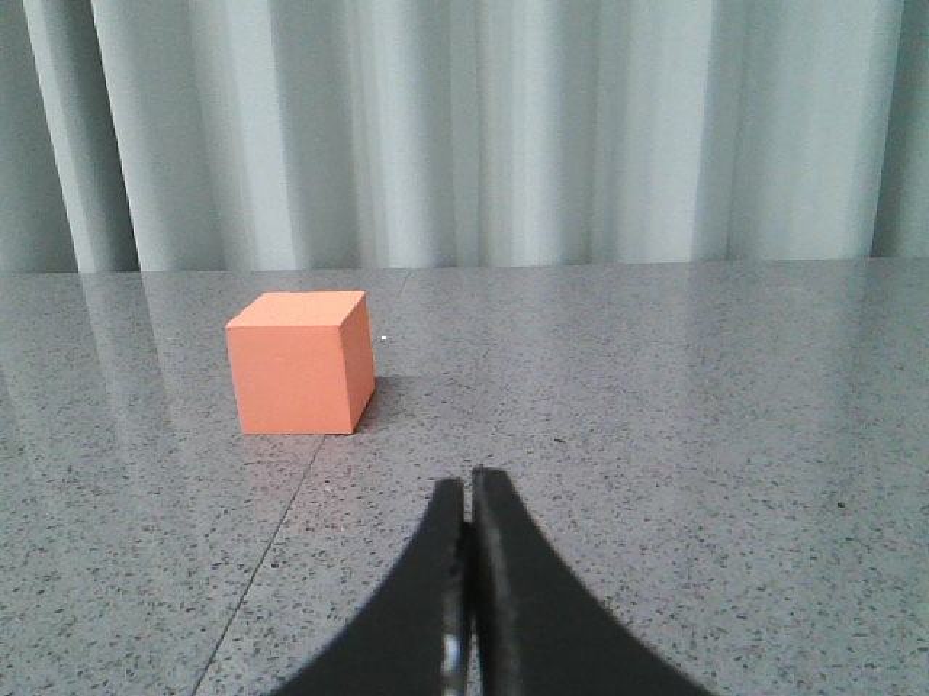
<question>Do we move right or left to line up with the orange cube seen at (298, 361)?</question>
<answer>left</answer>
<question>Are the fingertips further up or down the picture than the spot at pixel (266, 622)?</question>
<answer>up</answer>
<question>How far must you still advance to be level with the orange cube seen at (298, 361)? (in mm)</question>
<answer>242</answer>
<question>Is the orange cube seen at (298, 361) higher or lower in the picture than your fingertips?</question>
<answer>higher</answer>
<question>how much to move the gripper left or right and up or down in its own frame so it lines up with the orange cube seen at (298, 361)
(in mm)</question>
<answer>left 88, down 74</answer>
